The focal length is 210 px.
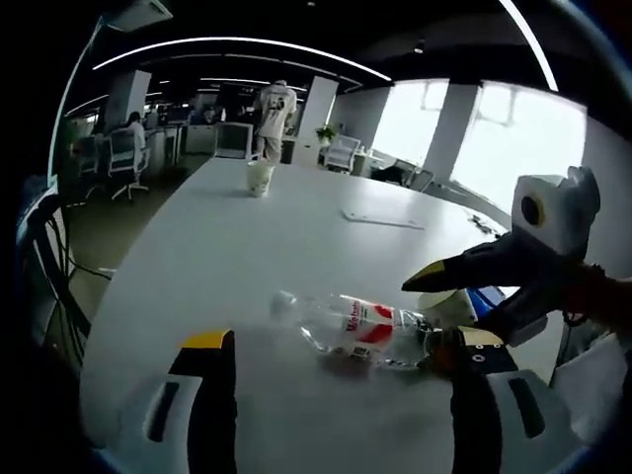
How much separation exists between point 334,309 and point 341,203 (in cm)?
46.3

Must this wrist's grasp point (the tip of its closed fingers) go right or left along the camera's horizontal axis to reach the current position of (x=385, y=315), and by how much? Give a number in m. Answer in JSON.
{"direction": "right", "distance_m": 0.048}

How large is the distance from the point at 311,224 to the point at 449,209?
104.1 centimetres

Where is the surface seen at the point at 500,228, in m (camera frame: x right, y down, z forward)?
(1.386, -0.132, 1.379)

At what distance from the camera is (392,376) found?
18.2cm

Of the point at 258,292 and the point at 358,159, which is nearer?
the point at 258,292

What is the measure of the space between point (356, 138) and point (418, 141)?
202.5 cm

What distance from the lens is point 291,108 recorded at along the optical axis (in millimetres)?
2100

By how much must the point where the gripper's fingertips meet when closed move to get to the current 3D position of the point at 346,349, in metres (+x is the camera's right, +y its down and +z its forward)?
(0.011, 0.044, 0.047)

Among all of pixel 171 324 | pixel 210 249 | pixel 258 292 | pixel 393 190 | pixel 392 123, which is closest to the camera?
pixel 171 324

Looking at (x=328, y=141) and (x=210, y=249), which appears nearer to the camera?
(x=210, y=249)

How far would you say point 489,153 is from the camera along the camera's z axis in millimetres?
2020

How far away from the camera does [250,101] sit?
2353 mm

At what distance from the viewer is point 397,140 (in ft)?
11.979

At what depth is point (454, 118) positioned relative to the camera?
2419 millimetres

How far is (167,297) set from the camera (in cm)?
17.8

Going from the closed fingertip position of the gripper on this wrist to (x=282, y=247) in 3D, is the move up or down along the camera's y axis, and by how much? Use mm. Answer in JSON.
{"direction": "up", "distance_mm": 45}

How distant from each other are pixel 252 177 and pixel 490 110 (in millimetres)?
3207

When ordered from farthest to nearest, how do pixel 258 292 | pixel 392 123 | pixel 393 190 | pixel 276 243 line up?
pixel 392 123 → pixel 393 190 → pixel 276 243 → pixel 258 292

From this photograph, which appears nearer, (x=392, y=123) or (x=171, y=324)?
(x=171, y=324)

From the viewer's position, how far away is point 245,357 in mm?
161

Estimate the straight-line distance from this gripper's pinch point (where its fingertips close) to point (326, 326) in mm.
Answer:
54

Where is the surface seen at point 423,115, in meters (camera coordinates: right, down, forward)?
(1.560, -2.341, 3.036)

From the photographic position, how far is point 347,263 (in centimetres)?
34.8

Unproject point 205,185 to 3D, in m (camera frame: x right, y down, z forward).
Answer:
(-0.367, -0.165, 0.484)

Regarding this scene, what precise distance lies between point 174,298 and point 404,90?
488.1cm

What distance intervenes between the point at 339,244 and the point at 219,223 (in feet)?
0.758
